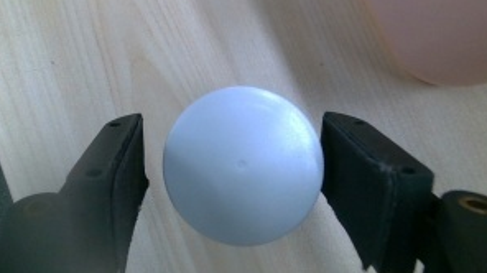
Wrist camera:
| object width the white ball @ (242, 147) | 1.5 inches |
